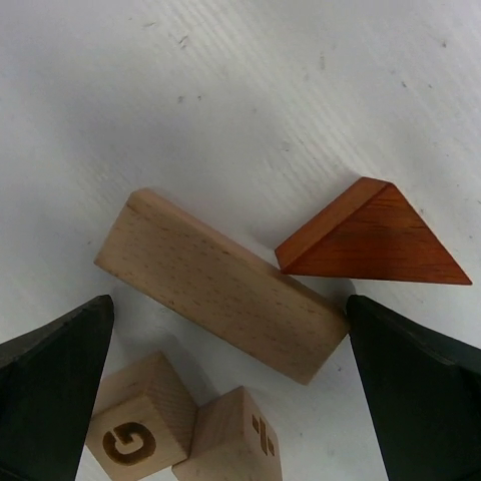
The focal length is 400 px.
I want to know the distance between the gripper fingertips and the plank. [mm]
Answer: 17 millimeters
